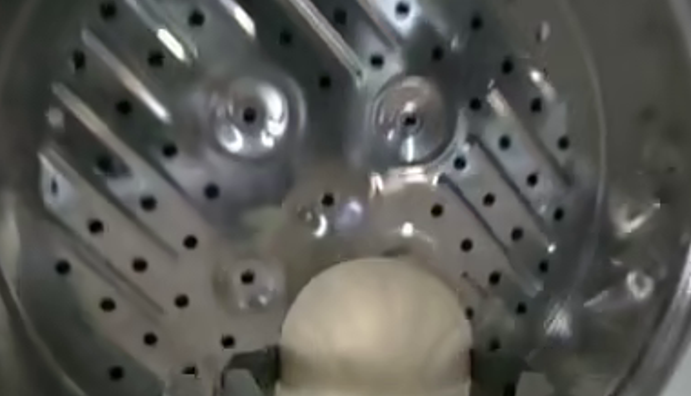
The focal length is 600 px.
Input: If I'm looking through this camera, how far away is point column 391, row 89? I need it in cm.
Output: About 26.0 cm.
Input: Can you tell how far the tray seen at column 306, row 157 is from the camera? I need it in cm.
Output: About 25.8 cm.
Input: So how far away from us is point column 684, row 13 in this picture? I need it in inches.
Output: About 9.0 in.
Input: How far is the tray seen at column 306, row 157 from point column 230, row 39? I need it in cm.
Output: About 6.1 cm.
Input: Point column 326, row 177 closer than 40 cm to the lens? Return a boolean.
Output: True
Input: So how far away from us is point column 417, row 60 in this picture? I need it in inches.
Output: About 10.3 in.
